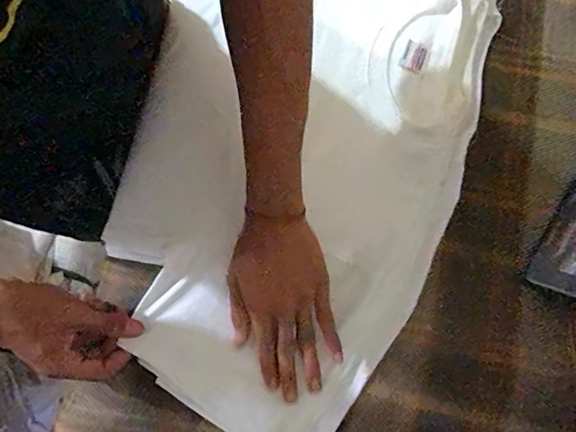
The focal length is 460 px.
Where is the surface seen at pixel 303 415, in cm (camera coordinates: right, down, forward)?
(1.5, 19.7, 45.0)

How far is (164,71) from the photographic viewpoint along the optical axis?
1.750 ft

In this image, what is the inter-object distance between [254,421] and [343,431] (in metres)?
0.09

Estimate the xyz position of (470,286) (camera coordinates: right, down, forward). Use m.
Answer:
(0.197, 0.076, 0.486)

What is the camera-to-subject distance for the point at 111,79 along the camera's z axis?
0.52 metres

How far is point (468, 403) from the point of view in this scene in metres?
0.45

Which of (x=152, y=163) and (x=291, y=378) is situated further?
(x=152, y=163)

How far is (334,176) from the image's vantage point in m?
0.50

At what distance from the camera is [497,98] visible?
1.746 ft

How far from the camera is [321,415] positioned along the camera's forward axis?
1.469 feet

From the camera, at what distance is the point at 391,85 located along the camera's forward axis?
1.685 ft

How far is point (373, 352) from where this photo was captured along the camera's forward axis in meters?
0.45

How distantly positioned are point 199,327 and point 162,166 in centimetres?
20.1

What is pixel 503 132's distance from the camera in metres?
0.52

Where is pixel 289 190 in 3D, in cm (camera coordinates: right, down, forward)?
(0.2, -2.4, 41.7)

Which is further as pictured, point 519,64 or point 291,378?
point 519,64

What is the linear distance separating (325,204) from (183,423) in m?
0.27

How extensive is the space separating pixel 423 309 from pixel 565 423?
163mm

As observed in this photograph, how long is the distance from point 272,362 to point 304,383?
0.128ft

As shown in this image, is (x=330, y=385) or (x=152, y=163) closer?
(x=330, y=385)

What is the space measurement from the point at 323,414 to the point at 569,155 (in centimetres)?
37.8
